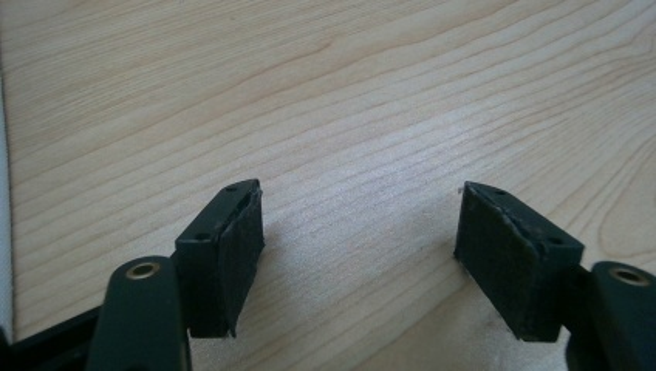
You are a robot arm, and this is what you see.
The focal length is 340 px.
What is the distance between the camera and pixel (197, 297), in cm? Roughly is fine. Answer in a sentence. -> In this image, the depth of pixel (197, 297) is roughly 7cm.
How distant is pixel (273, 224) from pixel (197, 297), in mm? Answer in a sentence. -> distance from pixel (197, 297) to pixel (273, 224) is roughly 79mm
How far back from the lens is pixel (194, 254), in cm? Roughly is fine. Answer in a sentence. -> The distance between the lens and pixel (194, 254) is 6cm.
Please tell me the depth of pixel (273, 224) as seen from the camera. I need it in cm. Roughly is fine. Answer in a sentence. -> Pixel (273, 224) has a depth from the camera of 15cm.
